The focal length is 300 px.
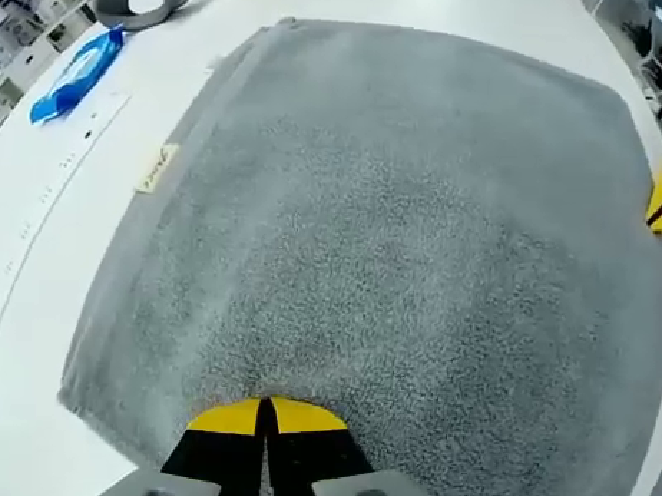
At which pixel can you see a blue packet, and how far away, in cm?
(70, 72), 26.0 cm

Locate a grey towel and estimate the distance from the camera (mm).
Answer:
(406, 257), 130 mm

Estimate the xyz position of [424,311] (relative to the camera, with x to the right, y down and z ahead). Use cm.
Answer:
(4.0, 2.6, 12.1)

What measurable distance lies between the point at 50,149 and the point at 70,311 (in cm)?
23.5

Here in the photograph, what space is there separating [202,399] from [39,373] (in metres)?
0.152

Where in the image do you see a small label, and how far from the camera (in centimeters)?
[159,167], 17.7 centimeters

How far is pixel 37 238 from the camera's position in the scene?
0.173m

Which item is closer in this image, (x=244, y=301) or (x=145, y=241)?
(x=244, y=301)

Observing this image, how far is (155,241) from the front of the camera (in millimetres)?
152

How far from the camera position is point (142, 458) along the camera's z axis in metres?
0.101

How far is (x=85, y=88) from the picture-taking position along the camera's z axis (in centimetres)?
25.4

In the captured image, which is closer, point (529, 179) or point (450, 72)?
point (529, 179)

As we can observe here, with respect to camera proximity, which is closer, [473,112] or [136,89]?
[473,112]

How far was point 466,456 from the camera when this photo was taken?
0.313 feet

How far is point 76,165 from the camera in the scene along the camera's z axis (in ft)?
0.653

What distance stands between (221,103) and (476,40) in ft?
0.749

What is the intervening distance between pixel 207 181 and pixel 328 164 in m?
0.071

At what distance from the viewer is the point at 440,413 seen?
0.104 meters

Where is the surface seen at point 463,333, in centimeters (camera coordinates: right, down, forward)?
(5.7, 3.4, 11.6)

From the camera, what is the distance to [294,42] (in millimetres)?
217
